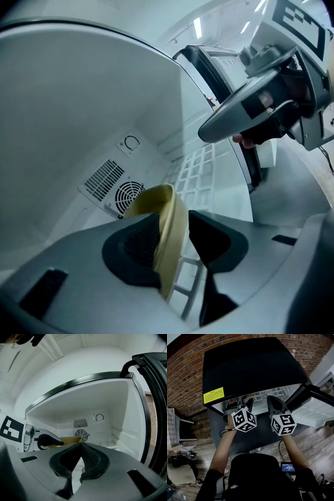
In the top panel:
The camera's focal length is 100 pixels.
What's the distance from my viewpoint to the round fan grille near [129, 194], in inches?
Depth: 8.2 inches.

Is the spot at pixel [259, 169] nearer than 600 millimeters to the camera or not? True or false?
true

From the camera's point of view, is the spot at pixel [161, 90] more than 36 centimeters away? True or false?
false

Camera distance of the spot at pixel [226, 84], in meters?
I'd estimate 0.153 meters.

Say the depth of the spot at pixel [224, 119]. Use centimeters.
It's 8.1 centimeters away.

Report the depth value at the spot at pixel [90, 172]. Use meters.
I'd say 0.176 meters.

